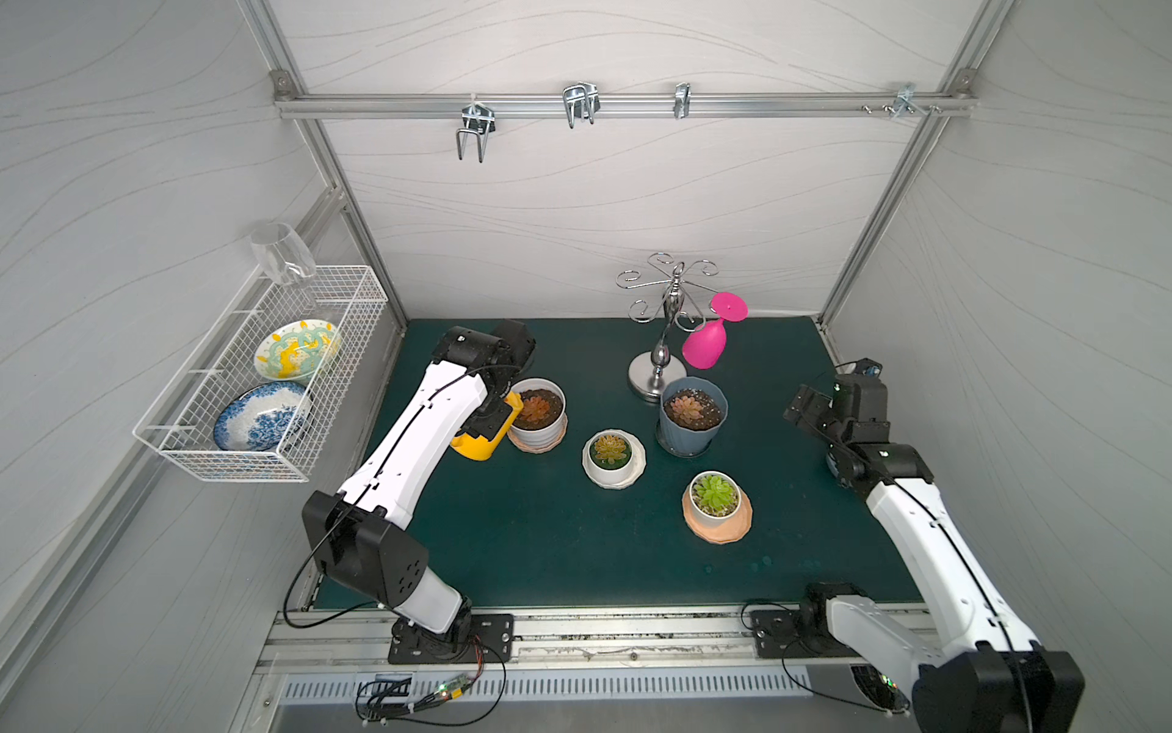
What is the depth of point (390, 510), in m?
0.43
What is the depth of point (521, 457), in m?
0.97
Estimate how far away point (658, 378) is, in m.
1.10
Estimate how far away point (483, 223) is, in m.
1.05
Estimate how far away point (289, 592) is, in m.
0.39
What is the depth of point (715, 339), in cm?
95.5
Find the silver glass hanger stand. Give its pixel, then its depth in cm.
(657, 374), 109.4 cm
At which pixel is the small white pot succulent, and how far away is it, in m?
(615, 459), 0.896 m
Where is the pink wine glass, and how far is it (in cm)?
(705, 346), 96.5 cm
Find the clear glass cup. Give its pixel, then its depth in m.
(274, 244), 0.643 m
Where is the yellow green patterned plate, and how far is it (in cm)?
(298, 349), 72.3 cm
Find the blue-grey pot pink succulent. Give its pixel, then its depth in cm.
(693, 408), 93.1 cm
